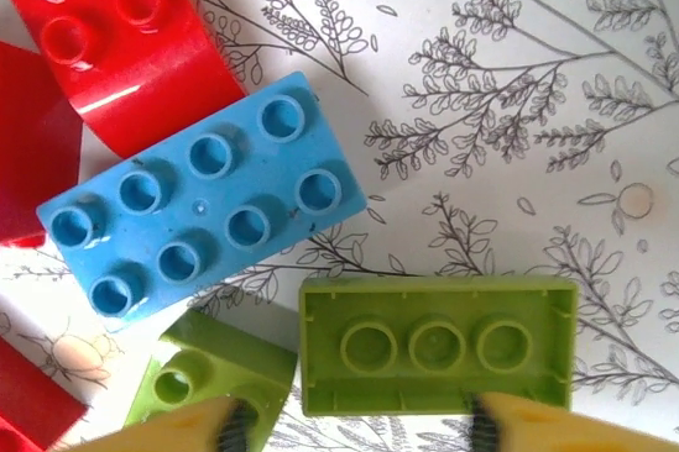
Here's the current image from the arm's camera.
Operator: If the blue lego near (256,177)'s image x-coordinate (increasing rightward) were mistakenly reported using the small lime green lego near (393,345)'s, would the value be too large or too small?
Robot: Too large.
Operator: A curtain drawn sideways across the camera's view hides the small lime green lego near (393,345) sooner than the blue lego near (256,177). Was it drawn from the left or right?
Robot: Right.
